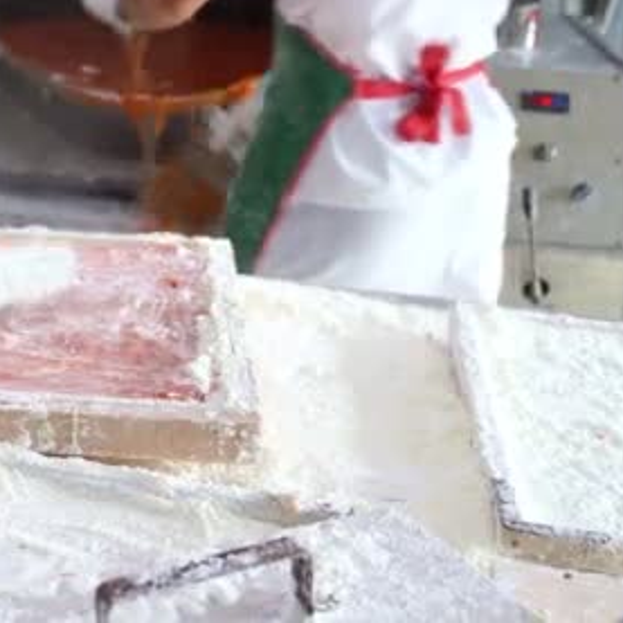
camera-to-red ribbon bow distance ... 271 centimeters
